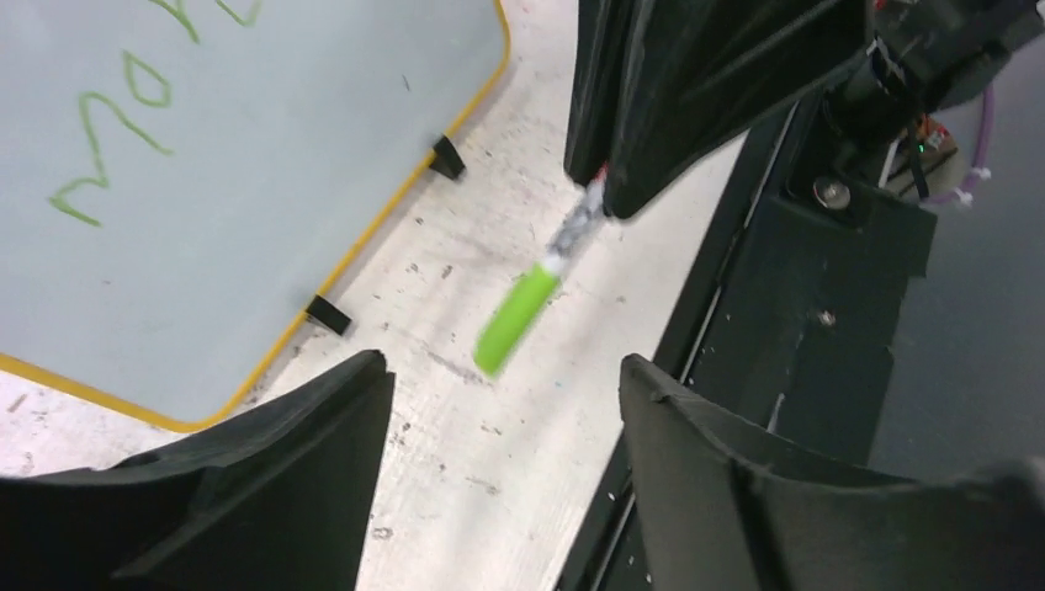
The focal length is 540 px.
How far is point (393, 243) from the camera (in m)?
0.38
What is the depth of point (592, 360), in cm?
36.9
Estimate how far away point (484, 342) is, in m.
0.18
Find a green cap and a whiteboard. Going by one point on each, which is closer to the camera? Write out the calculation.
Green cap: pixel (524, 302), depth ≈ 17.6 cm
Whiteboard: pixel (223, 126), depth ≈ 26.1 cm
Comparison: 17.6 < 26.1
Answer: green cap
